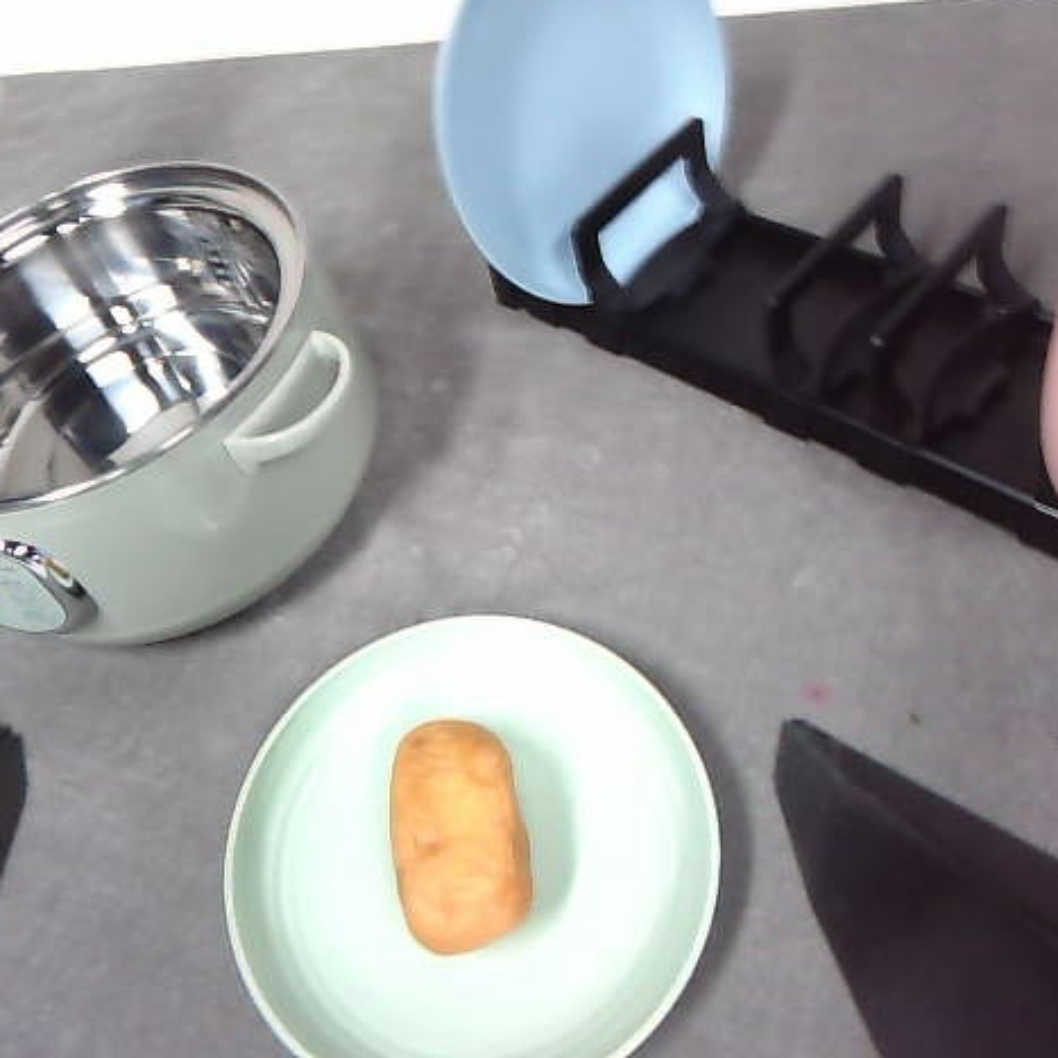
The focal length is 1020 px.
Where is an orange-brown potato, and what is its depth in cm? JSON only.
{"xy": [458, 832], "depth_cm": 38.3}
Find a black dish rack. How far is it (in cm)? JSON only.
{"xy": [886, 361], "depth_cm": 45.4}
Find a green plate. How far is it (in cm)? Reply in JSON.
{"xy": [594, 968], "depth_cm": 38.6}
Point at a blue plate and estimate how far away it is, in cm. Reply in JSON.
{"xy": [569, 71], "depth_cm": 56.1}
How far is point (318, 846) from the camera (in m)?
0.442
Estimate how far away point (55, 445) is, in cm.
56.9
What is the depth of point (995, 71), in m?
0.639
